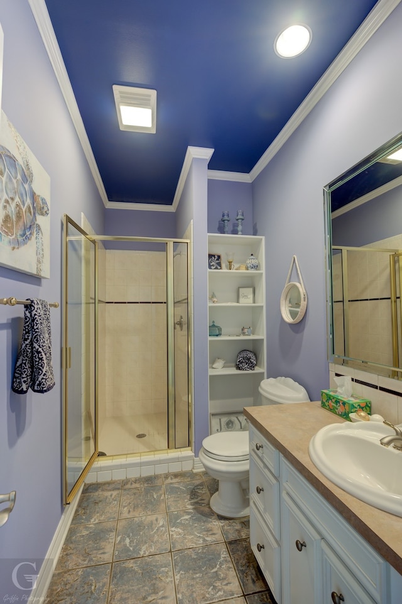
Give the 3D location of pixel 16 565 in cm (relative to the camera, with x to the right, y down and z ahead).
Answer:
(-69, 99, 105)

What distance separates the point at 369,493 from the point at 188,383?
5.84 feet

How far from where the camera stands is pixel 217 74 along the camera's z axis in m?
1.69

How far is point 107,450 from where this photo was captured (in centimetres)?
242

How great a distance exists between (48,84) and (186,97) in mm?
849

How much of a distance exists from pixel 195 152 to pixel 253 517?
8.51 ft

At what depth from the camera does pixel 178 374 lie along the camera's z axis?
245 centimetres

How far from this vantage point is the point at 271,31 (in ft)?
4.71

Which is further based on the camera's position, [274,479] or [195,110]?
[195,110]

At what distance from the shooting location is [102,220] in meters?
3.33

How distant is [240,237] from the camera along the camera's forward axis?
8.57 ft

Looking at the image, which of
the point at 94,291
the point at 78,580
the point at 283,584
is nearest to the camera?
the point at 283,584

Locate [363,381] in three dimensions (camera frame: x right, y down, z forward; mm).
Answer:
(813, 395, 1392)

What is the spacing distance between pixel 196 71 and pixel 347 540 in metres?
2.26

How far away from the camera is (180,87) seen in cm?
178

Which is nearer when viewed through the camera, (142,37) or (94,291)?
(142,37)

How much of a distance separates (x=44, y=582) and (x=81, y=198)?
231 centimetres

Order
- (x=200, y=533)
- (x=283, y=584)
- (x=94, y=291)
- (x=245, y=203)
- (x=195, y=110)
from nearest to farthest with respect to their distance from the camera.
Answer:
1. (x=283, y=584)
2. (x=200, y=533)
3. (x=195, y=110)
4. (x=94, y=291)
5. (x=245, y=203)

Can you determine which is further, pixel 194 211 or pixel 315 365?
pixel 194 211

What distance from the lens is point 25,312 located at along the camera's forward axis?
1.10 meters

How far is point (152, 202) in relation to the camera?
3.61 m

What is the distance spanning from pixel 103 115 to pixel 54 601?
2809 mm

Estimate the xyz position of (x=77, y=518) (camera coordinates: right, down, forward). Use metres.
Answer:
(-0.79, 1.38, 1.78)
